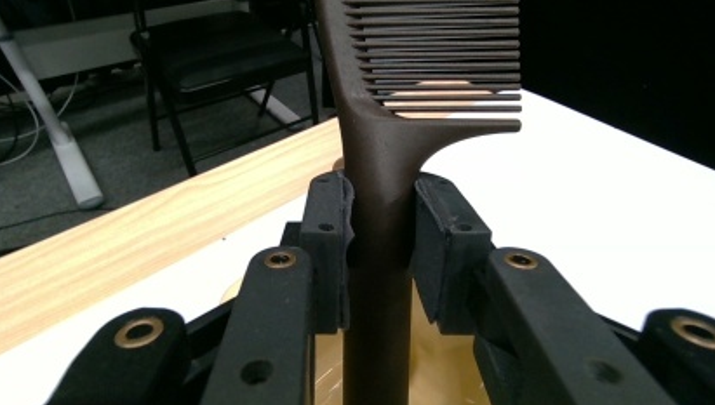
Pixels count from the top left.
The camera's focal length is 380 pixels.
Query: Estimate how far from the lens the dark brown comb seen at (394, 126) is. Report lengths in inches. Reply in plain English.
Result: The z-distance from the camera to the dark brown comb seen at (394, 126) is 3.8 inches.
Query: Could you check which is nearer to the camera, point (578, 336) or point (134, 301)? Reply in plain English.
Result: In the depth comparison of point (578, 336) and point (134, 301), the closer one is point (578, 336).
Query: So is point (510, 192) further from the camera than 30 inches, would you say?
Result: No.
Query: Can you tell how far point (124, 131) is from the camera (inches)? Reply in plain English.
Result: The z-distance from the camera to point (124, 131) is 56.9 inches.
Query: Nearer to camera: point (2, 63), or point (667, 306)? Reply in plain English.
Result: Between point (667, 306) and point (2, 63), the nearer to the camera turns out to be point (667, 306).
